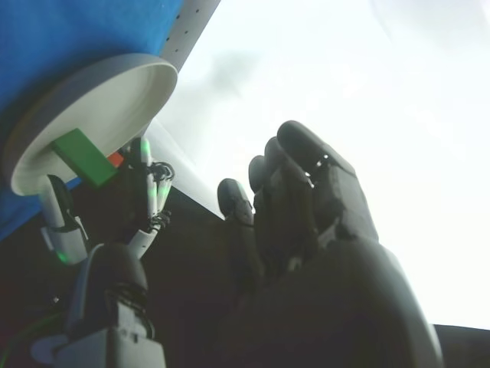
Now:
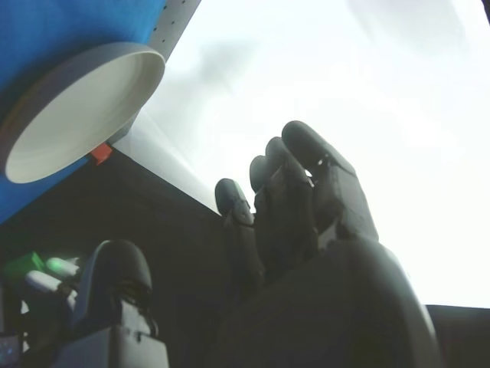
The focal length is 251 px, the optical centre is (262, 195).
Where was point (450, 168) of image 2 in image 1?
[472, 184]
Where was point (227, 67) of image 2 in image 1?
[239, 76]
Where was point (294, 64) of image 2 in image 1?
[309, 75]
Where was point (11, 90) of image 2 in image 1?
[17, 105]
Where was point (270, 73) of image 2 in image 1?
[284, 83]
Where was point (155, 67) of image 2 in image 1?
[167, 78]
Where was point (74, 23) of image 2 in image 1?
[83, 35]
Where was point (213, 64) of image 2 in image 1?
[226, 73]
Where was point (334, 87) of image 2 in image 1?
[351, 98]
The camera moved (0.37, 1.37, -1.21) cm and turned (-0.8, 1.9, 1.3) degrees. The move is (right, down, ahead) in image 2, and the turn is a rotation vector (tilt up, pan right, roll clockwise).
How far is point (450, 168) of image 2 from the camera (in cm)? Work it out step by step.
Same point in image 1: (472, 184)
Lens distortion: small
Corrected for the turn = (472, 184) rotated by (0.8, -1.9, -1.3) degrees = (458, 176)
Disparity in x = 458 − 450 = 8 px, too small to triangulate
Depth ≈ 37.7 cm
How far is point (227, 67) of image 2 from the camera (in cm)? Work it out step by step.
Same point in image 1: (239, 76)
Lens distortion: small
Corrected for the turn = (239, 76) rotated by (0.8, -1.9, -1.3) degrees = (228, 72)
Disparity in y = 72 − 67 = 5 px, too small to triangulate
Depth ≈ 36.7 cm
